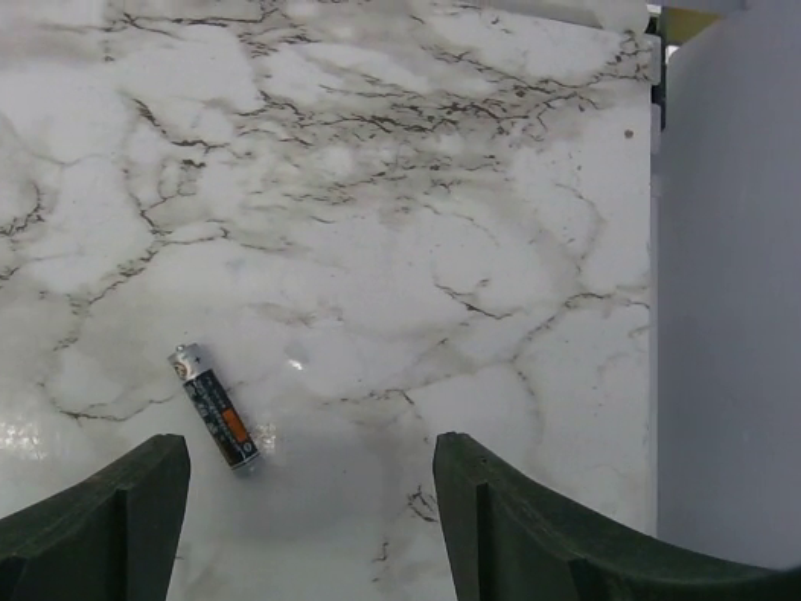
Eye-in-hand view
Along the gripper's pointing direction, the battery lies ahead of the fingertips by 2.8 centimetres.
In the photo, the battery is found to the left of the gripper.
